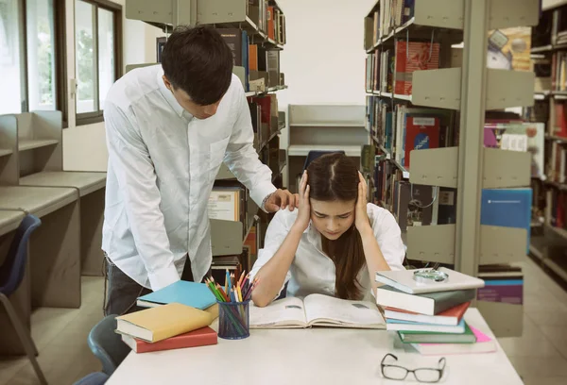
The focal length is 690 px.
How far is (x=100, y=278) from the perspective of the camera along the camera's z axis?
494 centimetres

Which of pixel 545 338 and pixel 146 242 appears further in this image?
pixel 545 338

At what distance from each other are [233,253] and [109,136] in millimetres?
1497

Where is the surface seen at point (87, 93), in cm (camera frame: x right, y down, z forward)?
(-201, -101, 706)

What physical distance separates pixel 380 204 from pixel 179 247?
11.8 ft

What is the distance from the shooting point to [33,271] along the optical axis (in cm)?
426

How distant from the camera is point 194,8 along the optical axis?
122 inches

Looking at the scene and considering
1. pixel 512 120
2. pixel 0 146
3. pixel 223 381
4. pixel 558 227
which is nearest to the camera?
pixel 223 381

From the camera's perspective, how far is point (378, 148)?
6.30m

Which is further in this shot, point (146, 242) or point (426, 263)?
point (426, 263)

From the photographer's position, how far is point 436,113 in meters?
3.73

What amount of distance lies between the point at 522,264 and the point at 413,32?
1.63 meters

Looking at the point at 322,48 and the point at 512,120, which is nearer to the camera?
the point at 512,120

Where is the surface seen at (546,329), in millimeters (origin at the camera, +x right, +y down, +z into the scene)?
(1592, 832, 4168)

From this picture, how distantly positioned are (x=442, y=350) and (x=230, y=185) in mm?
2252

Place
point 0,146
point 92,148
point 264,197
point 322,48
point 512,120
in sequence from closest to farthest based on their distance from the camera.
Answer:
point 264,197
point 512,120
point 0,146
point 92,148
point 322,48

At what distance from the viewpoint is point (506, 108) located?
344cm

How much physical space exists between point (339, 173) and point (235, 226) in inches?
52.5

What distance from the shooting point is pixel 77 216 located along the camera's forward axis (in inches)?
167

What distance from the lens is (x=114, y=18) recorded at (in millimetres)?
7602

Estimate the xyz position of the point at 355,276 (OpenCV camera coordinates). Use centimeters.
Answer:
(23, 27, 219)

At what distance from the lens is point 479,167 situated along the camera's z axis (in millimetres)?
3189

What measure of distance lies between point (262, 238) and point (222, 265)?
6.61ft
